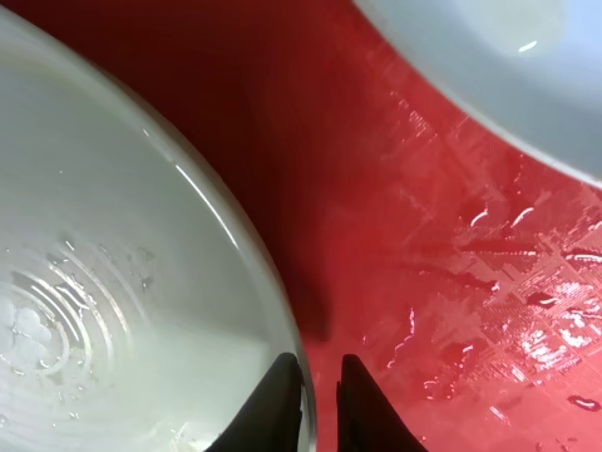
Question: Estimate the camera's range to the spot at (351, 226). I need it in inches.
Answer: The spot at (351, 226) sits about 3.7 in away.

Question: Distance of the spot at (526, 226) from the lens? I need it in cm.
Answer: I'd say 8.5 cm.

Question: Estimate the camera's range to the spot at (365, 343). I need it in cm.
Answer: Its depth is about 10.6 cm.

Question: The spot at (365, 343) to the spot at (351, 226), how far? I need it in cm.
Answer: About 3.4 cm.

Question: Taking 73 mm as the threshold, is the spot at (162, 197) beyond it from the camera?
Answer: yes

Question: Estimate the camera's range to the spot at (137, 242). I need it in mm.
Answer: The spot at (137, 242) sits about 104 mm away.

